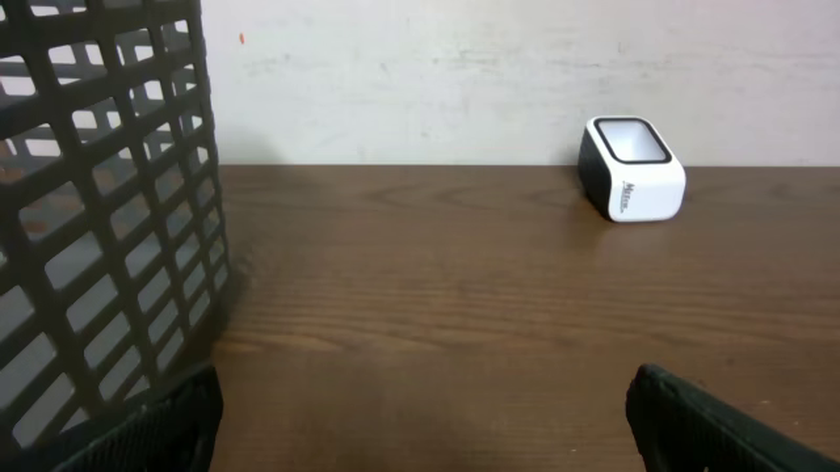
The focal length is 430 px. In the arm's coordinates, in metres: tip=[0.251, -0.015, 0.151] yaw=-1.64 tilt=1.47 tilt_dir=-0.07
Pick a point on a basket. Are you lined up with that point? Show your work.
Basket: at (106, 209)
Spot straight below the gripper: below the picture
Offset right in the picture: about -0.139 m
Offset up in the picture: about 0.101 m
Picture right, in the arm's axes = (cos(yaw), sin(yaw)) = (cos(-1.64), sin(-1.64)) = (-0.069, -0.998)
Picture up, in the arm's axes = (-sin(yaw), cos(yaw)) = (0.998, -0.069)
Move = offset right * picture right + offset up * picture up = -0.139 * (-0.069, -0.998) + 0.101 * (0.998, -0.069) = (0.110, 0.132) m
Goal = tip + move = (0.251, -0.015) + (0.110, 0.132) = (0.361, 0.117) m
Distance to move = sqrt(0.110^2 + 0.132^2) = 0.172 m
Lined up (within 0.02 m)? 0.172 >= 0.02, so no
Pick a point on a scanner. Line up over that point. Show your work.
Scanner: at (634, 186)
Spot straight below the gripper: below the picture
Offset right in the picture: about 0.224 m
Offset up in the picture: about 0.348 m
Picture right, in the arm's axes = (cos(yaw), sin(yaw)) = (cos(-1.64), sin(-1.64)) = (-0.069, -0.998)
Picture up, in the arm's axes = (-sin(yaw), cos(yaw)) = (0.998, -0.069)
Move = offset right * picture right + offset up * picture up = 0.224 * (-0.069, -0.998) + 0.348 * (0.998, -0.069) = (0.332, -0.248) m
Goal = tip + move = (0.251, -0.015) + (0.332, -0.248) = (0.583, -0.263) m
Distance to move = sqrt(0.332^2 + (-0.248)^2) = 0.414 m
Lined up to begin with (within 0.02 m)? 0.414 >= 0.02, so no
